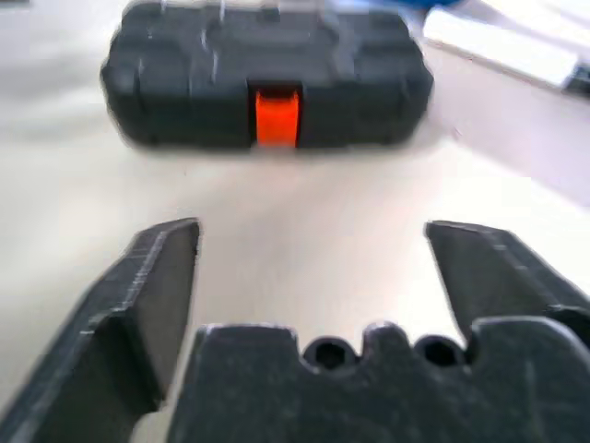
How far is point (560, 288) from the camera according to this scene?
0.205 ft

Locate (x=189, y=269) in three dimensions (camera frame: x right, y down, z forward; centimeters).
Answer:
(-2.6, 1.3, 9.4)

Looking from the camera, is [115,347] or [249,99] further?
[249,99]

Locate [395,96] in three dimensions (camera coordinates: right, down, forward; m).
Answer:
(0.070, -0.082, 0.243)

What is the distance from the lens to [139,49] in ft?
0.808

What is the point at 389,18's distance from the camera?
29.3 cm

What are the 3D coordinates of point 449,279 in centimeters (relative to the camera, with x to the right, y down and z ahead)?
(4.1, 1.6, 9.5)

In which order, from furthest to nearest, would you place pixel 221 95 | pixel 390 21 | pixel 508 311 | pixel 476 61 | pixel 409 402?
pixel 476 61 → pixel 390 21 → pixel 221 95 → pixel 508 311 → pixel 409 402

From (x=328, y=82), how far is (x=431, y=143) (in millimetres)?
101

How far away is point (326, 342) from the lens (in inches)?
2.38

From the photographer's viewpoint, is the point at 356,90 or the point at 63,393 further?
the point at 356,90

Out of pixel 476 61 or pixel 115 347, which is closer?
pixel 115 347

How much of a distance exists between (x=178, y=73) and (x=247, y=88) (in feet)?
0.152

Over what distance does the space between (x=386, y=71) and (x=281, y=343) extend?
232 millimetres

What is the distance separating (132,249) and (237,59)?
7.88 inches

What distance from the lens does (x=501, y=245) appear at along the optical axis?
0.243 ft

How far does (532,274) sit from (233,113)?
20.6cm

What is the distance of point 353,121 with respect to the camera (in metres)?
0.251

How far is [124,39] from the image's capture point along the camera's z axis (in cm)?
25.2

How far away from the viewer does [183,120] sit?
0.241m

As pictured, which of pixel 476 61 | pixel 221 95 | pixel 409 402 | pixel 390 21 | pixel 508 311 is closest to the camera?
pixel 409 402

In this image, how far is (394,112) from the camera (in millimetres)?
250

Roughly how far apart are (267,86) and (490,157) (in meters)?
0.178
